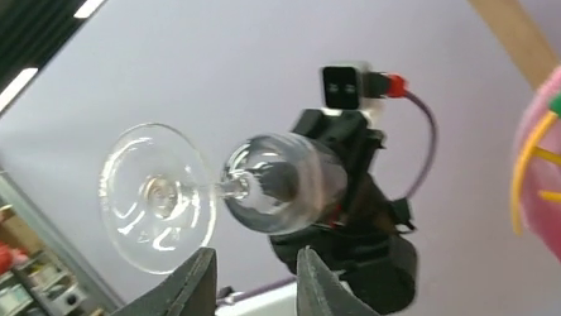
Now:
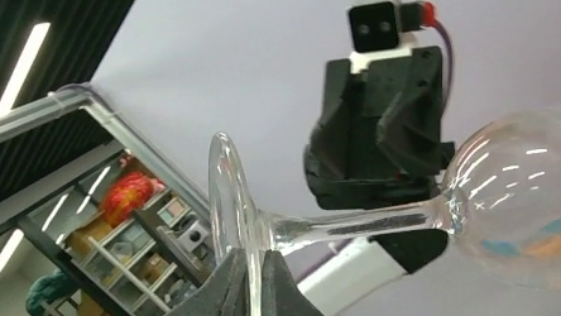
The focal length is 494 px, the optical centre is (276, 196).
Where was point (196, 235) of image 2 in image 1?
[72, 299]
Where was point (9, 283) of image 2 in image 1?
out of view
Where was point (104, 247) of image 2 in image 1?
out of view
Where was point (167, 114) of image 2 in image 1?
[58, 177]
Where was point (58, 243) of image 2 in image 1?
out of view
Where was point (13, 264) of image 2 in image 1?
out of view
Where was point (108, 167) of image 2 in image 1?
out of view
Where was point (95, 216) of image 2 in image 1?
out of view
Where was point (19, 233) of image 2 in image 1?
out of view
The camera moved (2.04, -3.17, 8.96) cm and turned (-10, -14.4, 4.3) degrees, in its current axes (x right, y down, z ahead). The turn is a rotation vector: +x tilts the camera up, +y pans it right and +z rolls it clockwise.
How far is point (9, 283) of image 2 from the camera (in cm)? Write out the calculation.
Match in image 1: out of view, so can't triangulate
Depth by eye ≈ 407.0 cm
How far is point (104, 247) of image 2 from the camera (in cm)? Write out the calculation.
Match in image 1: out of view, so can't triangulate
Depth by eye ≈ 419.7 cm
